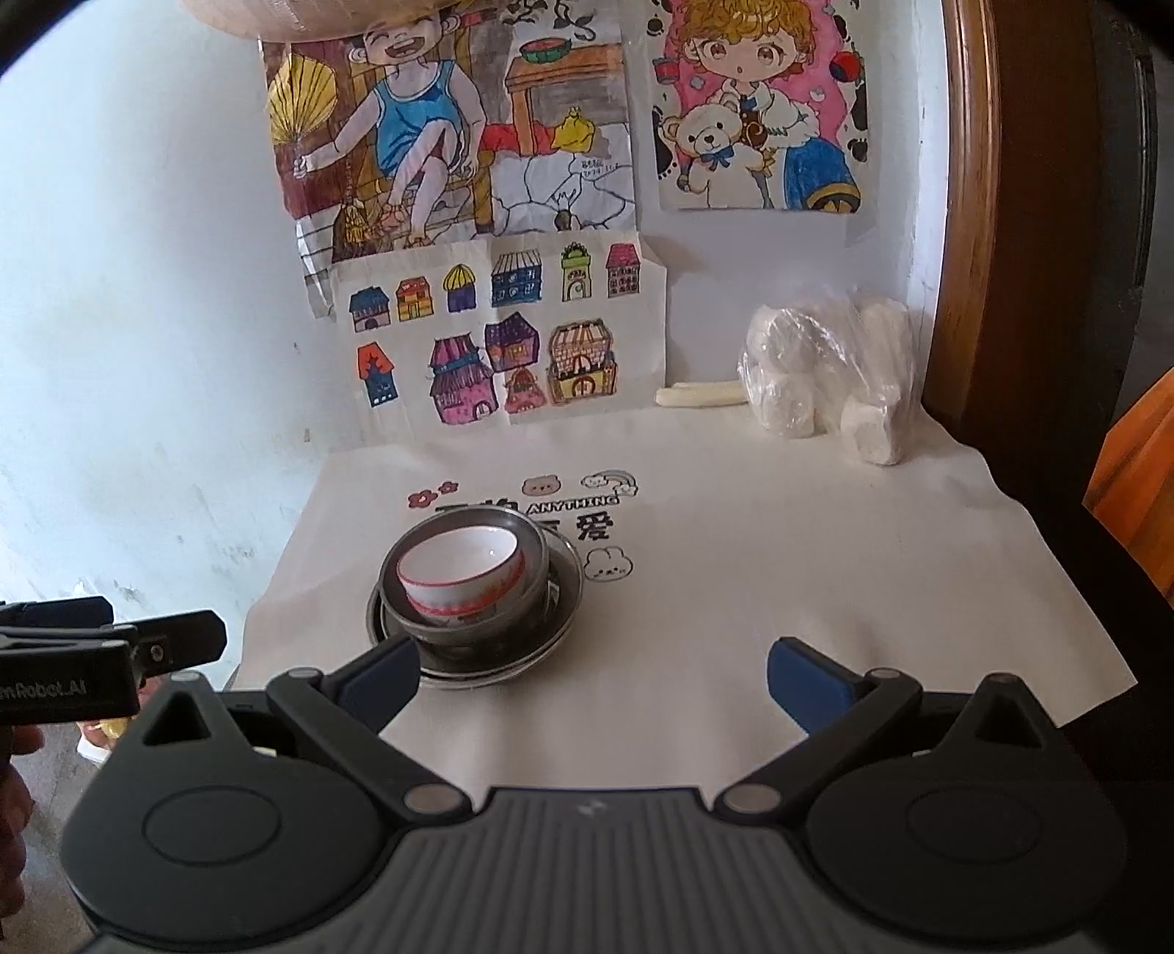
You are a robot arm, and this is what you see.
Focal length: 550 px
Comparing the white bowl at 458,574 and the metal bowl at 532,541, the physically smaller object is the white bowl.
The metal bowl at 532,541 is placed, relative to the white cloth at 752,538, to the left in this shot.
In this picture, the white cloth at 752,538 is positioned, with respect to the white bowl at 458,574, to the right.
